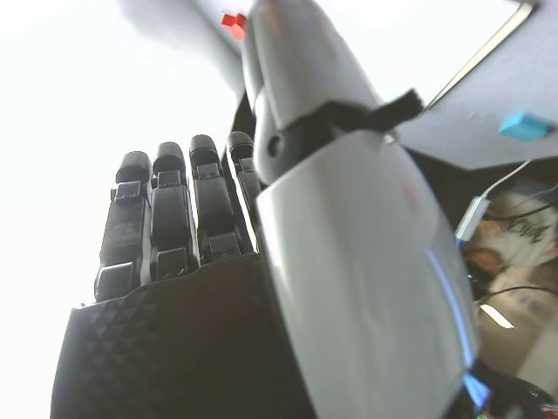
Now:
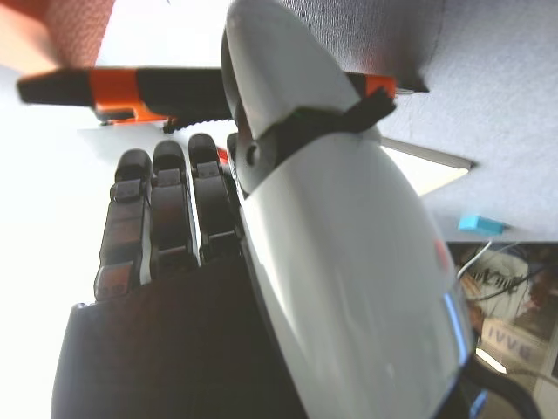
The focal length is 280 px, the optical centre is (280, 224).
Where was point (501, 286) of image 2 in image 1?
[526, 234]
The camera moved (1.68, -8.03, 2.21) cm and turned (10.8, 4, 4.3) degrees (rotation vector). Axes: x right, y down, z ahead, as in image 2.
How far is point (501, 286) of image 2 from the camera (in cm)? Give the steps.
In image 1: (526, 234)
Lens distortion: too large to triangulate
Estimated depth ≈ 109.0 cm
